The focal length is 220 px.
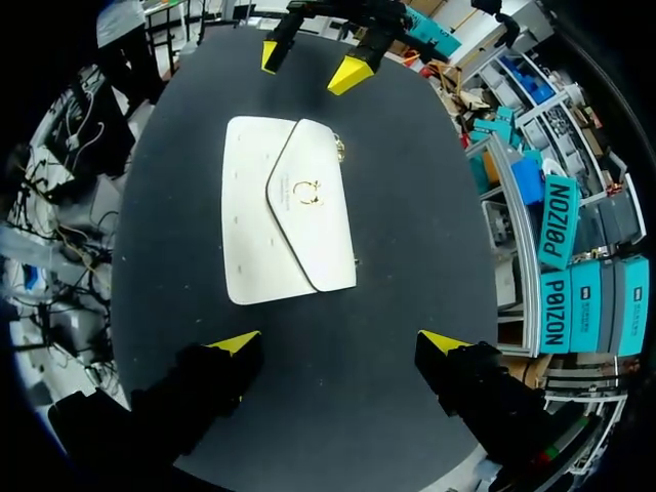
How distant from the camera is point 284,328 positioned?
231mm

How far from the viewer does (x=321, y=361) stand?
23.8 centimetres

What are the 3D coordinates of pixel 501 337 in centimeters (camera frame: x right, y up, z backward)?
(96.5, -49.4, -94.2)

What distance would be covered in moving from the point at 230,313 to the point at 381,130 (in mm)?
381

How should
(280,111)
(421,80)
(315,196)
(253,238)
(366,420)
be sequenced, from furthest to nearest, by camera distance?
(421,80)
(280,111)
(366,420)
(315,196)
(253,238)

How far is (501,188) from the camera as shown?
1.237 meters

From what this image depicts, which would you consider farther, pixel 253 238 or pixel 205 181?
pixel 205 181

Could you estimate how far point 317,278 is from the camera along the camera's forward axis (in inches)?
7.89

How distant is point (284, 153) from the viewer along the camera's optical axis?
0.204m

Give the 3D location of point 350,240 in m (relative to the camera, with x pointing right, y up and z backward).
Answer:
(0.012, 0.015, -0.227)

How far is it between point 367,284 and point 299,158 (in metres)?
0.175

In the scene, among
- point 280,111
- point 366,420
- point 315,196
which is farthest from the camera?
point 280,111

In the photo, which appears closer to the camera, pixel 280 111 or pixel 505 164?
pixel 280 111

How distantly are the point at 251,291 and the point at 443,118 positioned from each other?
0.622 m

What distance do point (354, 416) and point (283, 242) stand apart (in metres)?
0.248

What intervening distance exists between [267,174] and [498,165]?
980mm

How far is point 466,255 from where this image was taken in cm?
37.2

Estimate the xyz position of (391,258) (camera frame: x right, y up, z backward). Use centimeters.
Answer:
(7.4, -0.7, -30.0)

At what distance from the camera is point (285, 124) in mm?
209

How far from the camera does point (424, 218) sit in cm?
34.2

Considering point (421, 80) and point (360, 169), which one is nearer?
point (360, 169)

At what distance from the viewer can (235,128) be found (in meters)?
0.184

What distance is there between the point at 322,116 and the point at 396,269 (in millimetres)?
272
